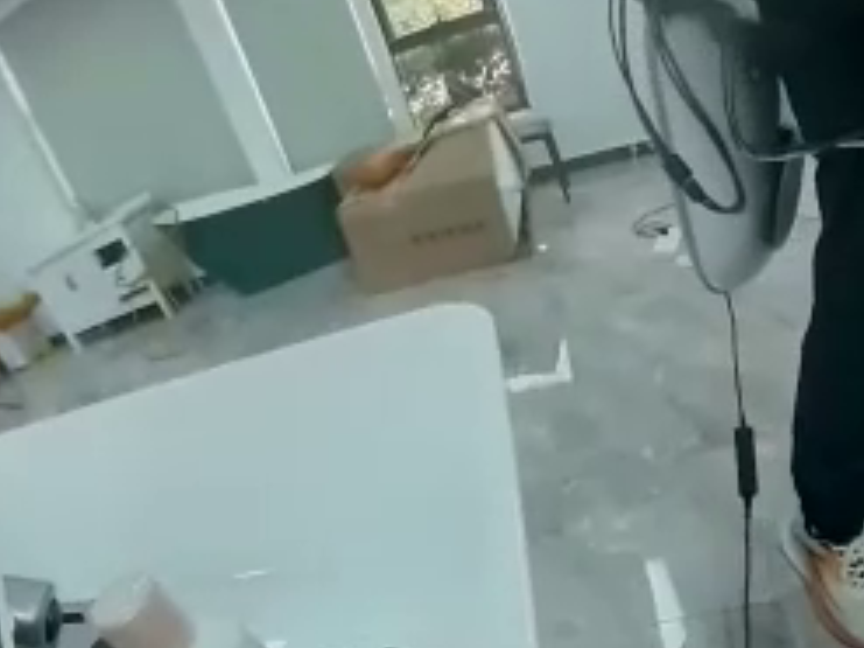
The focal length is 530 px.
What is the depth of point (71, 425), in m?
1.025
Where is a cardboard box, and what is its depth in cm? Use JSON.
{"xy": [452, 211], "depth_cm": 217.8}
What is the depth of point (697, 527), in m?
0.974
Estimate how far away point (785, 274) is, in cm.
152.5
